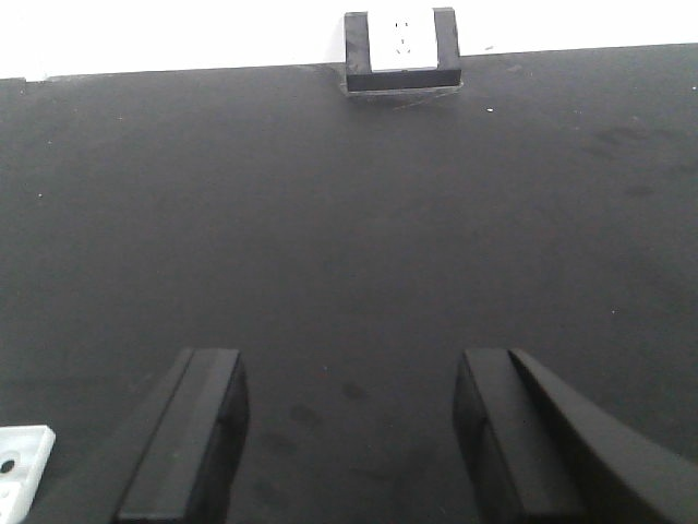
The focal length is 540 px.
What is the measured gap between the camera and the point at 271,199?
0.543 metres

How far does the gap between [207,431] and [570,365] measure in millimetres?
355

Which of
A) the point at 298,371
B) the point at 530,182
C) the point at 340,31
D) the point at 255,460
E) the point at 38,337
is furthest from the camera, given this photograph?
the point at 340,31

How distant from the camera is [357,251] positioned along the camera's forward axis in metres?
0.482

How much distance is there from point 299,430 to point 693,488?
311mm

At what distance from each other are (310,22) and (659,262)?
20.46 inches

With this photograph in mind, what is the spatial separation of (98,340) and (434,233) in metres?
0.296

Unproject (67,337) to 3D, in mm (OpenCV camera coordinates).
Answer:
(-218, 74, 424)

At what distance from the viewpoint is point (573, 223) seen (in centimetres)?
50.0

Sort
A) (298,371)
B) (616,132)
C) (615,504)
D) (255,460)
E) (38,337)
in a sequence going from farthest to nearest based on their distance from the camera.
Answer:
(616,132) > (38,337) > (298,371) > (255,460) > (615,504)

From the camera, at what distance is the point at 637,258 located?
464 millimetres

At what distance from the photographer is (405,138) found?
0.618m

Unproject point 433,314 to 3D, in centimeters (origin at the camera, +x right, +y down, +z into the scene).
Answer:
(6.8, 5.6, 42.5)

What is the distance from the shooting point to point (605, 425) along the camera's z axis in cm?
8.4

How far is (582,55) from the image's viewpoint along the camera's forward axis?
29.57 inches

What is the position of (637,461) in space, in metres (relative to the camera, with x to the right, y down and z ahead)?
(0.040, 0.030, 0.074)

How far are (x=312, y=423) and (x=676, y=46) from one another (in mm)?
742

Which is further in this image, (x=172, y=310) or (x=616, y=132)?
(x=616, y=132)

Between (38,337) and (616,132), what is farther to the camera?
(616,132)

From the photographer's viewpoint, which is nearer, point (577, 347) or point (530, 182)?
point (577, 347)

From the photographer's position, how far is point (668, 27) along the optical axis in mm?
754

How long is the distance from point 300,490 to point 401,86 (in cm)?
51.9

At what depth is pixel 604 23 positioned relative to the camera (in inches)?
29.41
